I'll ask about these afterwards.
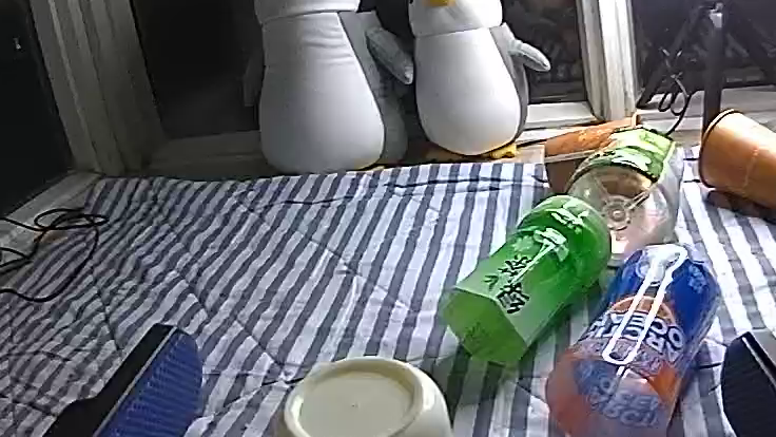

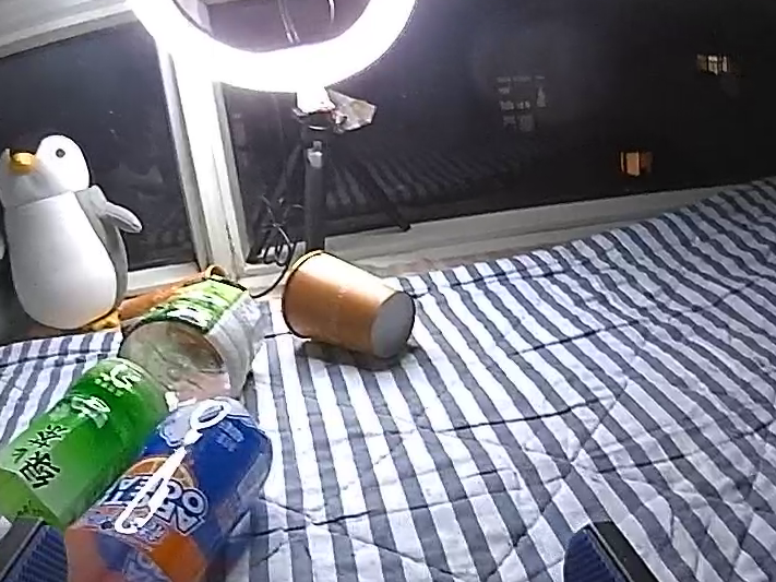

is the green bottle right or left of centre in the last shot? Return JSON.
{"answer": "left"}
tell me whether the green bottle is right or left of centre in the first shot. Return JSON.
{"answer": "right"}
